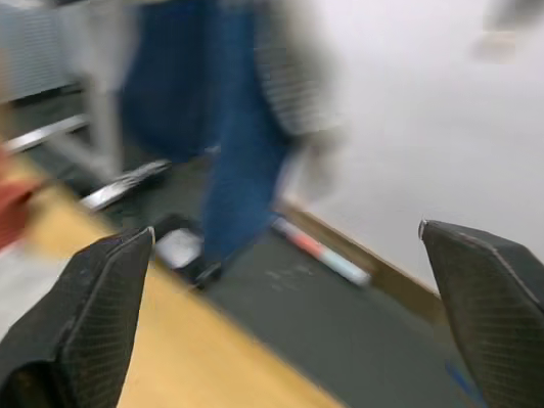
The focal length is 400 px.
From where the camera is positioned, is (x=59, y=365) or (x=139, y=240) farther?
(x=139, y=240)

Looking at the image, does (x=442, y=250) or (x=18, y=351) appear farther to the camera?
(x=442, y=250)

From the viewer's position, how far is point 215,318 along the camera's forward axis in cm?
24.9

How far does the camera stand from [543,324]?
2.52 inches

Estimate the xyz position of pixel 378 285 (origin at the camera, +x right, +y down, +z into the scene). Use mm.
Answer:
(292, 224, 1112)

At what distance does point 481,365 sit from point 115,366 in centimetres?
7.2

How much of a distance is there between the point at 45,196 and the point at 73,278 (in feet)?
0.891

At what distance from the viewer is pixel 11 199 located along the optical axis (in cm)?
28.3

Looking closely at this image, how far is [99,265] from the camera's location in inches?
2.88

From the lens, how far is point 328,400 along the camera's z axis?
0.220 metres

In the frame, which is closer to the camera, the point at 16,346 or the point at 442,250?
the point at 16,346

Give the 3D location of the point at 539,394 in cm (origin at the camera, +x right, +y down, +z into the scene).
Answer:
(4.3, 3.0, 6.6)

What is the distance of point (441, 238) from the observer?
9.7 centimetres

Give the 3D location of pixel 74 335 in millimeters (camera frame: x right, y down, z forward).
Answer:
(-31, 21, 61)

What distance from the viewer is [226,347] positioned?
236 mm

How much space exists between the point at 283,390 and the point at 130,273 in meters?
0.165

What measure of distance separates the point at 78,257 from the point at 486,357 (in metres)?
0.082

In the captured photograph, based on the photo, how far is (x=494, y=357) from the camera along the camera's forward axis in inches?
3.00

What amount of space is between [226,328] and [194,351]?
2.3 centimetres

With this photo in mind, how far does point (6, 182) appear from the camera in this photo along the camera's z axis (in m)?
0.307
